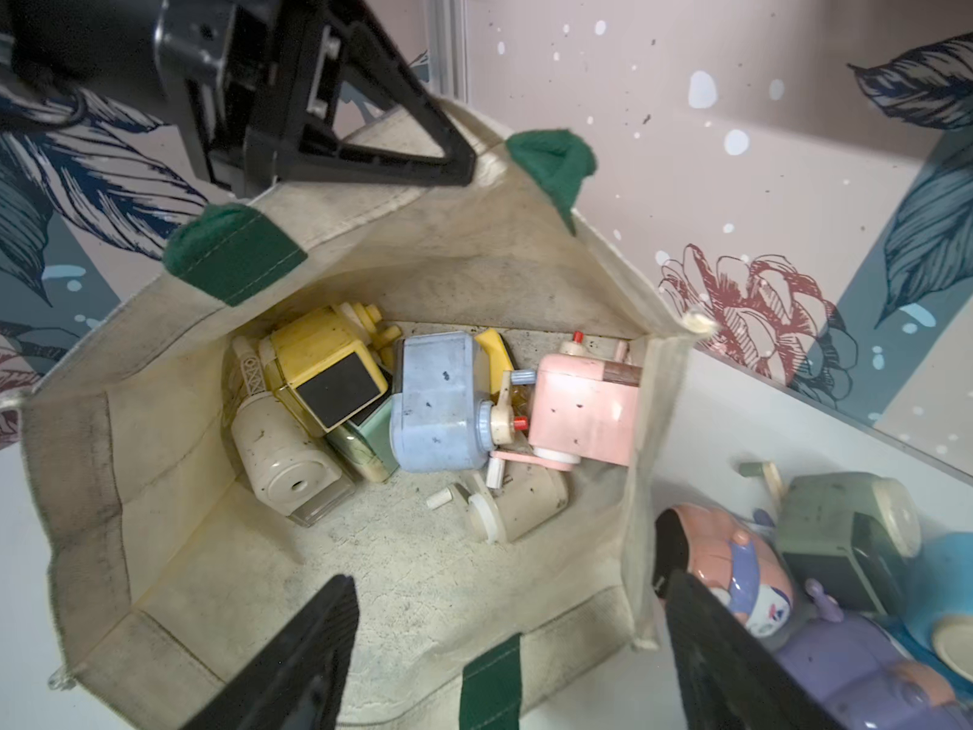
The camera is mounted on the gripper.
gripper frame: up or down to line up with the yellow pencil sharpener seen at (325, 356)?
down
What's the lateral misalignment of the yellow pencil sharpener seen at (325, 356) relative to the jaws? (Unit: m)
0.123m left
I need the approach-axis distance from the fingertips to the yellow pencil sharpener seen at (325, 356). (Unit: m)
0.172m
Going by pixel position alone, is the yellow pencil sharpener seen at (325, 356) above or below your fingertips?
above
